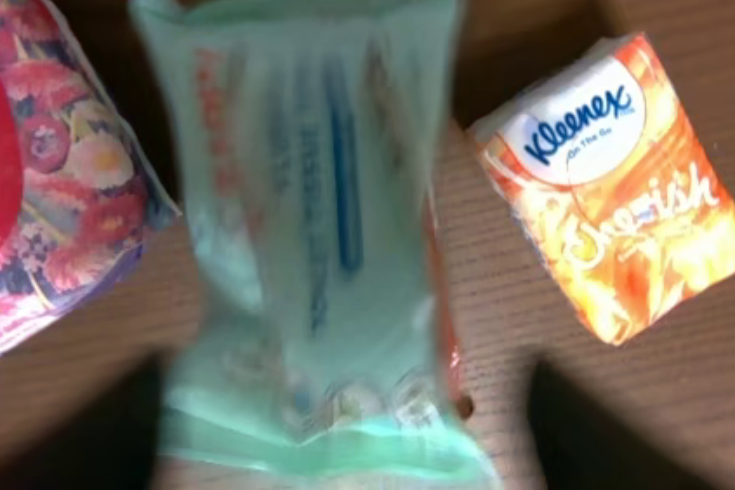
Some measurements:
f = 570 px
My fingers need to get to the mint-green packet at pixel x=304, y=66. Left or right, up or down, forward or back, by how much each?
[A] 0.7 centimeters left / 3.9 centimeters up / 5.4 centimeters forward [B] 0.7 centimeters left / 3.9 centimeters down / 5.4 centimeters forward
[A]

In this picture, how far from the camera is the orange-red packet at pixel x=593, y=158?
[A] 7.2 centimeters [B] 14.7 centimeters [C] 10.3 centimeters
[B]

left or right of the gripper, the orange-red packet at pixel x=593, y=158?
[A] left [B] right
[B]

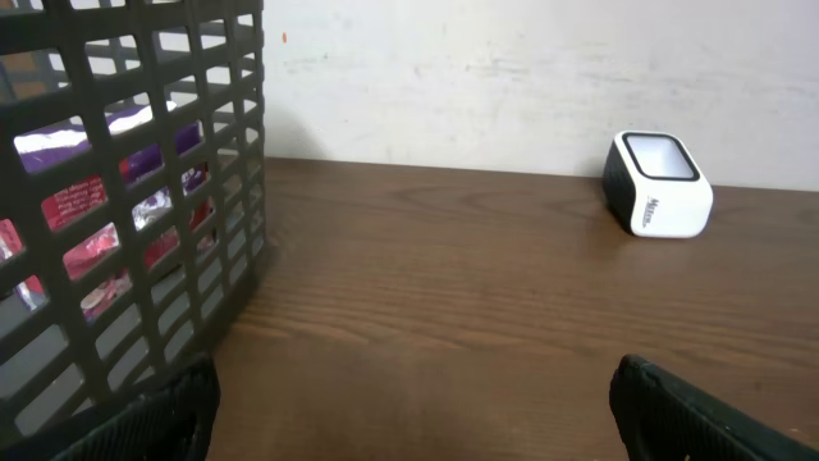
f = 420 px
My fingers need to get to the grey plastic basket at pixel x=74, y=42. Left or right, up or down, forward or back, by how much each?
[A] 11.4 centimeters right / 6.8 centimeters down / 8.2 centimeters forward [B] 11.4 centimeters left / 6.8 centimeters down / 8.2 centimeters forward [C] 11.4 centimeters right / 6.8 centimeters up / 8.2 centimeters forward [D] 11.4 centimeters left / 6.8 centimeters up / 8.2 centimeters forward
[D]

